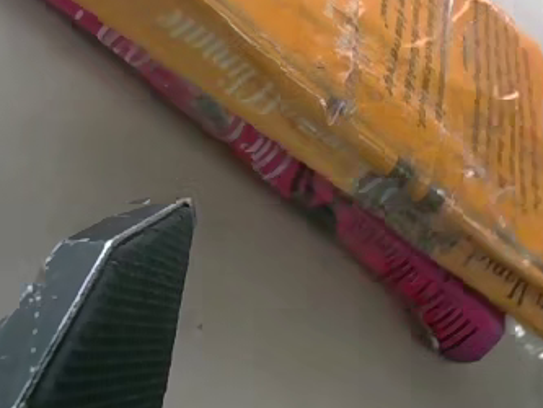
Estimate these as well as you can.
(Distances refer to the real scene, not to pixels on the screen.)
### Let me check the distance from the spot at x=198, y=44 to the spot at x=330, y=239. Round it. Don't use digits.
Three inches.

### What's the as-the-crow-flies distance from the spot at x=245, y=35 to the spot at x=525, y=144? Round it. Don't use digits.
Five inches.

### the spot at x=245, y=35 further than 3 inches from cam
Yes.

### Would you say the spot at x=124, y=97 sits under 11 inches away from the camera?
Yes.

### Check if the spot at x=198, y=44 is closer to camera than the spot at x=330, y=239.
Yes.

### Please compare the spot at x=85, y=106 and the spot at x=525, y=144 and say which is nearer to the camera.
The spot at x=85, y=106.

### What depth would a depth sensor at the camera report for the spot at x=88, y=196? Round it. Don't use digits.
Six inches.

